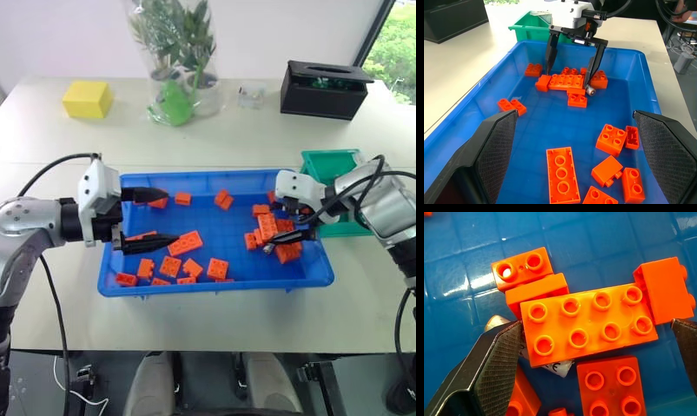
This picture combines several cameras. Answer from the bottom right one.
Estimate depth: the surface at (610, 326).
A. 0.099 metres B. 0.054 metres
A
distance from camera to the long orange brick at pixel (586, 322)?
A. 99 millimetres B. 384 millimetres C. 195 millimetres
A
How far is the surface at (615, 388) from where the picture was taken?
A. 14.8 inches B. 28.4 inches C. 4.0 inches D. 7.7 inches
C
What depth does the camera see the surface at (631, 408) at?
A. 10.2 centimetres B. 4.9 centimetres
A
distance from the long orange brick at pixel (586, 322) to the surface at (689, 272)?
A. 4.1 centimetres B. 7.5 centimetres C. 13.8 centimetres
B
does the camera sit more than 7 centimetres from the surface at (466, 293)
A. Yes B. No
A
